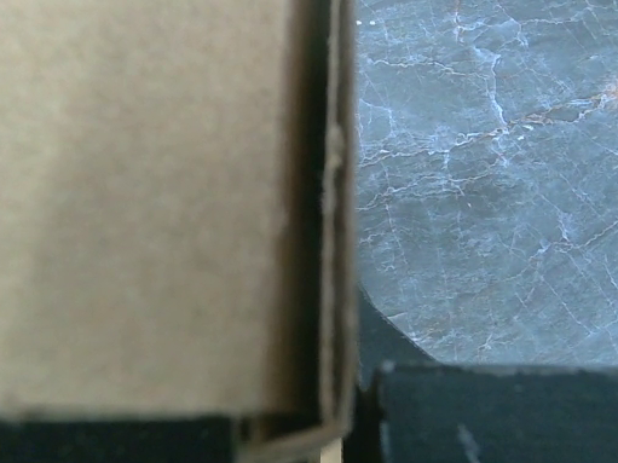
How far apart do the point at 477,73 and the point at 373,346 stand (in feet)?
0.62

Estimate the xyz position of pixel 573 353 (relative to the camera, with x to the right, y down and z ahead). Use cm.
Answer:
(11.1, 5.1, 19.3)

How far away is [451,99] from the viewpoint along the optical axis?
227 mm

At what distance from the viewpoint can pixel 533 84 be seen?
0.23 metres

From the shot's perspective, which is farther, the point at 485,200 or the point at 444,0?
the point at 444,0

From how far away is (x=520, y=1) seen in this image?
239mm

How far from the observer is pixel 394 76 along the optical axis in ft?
0.76

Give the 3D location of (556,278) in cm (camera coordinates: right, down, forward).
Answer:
(10.9, 2.1, 20.2)

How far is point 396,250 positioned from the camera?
0.21m

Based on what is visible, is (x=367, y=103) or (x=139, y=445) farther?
(x=367, y=103)

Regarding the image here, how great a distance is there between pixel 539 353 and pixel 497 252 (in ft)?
0.15

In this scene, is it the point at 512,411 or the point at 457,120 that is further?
the point at 457,120

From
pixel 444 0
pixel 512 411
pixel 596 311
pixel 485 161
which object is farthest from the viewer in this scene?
pixel 444 0

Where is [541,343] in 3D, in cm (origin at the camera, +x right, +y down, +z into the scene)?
(9.8, 4.8, 19.5)

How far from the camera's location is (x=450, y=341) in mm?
198

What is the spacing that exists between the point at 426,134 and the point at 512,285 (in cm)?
8.0

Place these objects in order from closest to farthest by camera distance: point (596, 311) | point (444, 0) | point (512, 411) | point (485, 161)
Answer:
point (512, 411) < point (596, 311) < point (485, 161) < point (444, 0)

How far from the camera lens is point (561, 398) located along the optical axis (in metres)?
0.03

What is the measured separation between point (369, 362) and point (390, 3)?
0.725 ft

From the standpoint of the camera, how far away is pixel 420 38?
0.777 ft

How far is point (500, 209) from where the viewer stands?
21.1 centimetres
